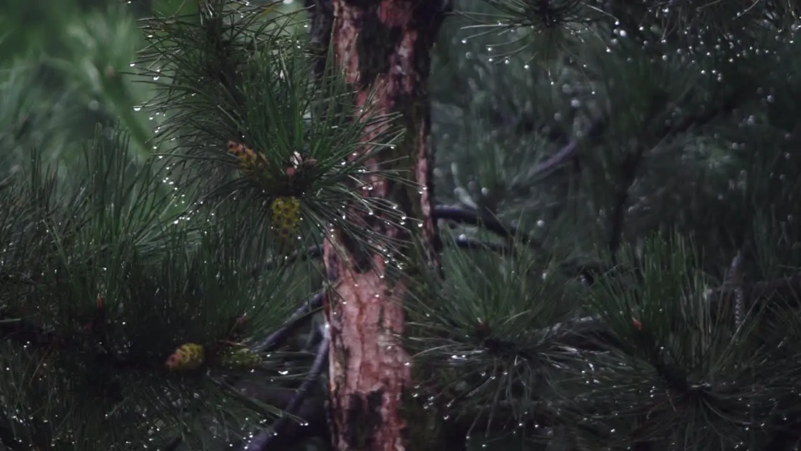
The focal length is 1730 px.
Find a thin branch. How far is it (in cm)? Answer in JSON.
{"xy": [623, 200], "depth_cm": 246.3}
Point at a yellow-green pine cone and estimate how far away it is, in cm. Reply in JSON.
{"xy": [286, 218], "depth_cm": 158.7}
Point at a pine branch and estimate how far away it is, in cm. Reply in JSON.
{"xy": [485, 223], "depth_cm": 226.5}
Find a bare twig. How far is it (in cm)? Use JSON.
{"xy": [737, 287], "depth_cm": 192.3}
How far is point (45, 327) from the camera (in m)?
1.631
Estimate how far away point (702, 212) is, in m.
2.387
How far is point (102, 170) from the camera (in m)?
1.682
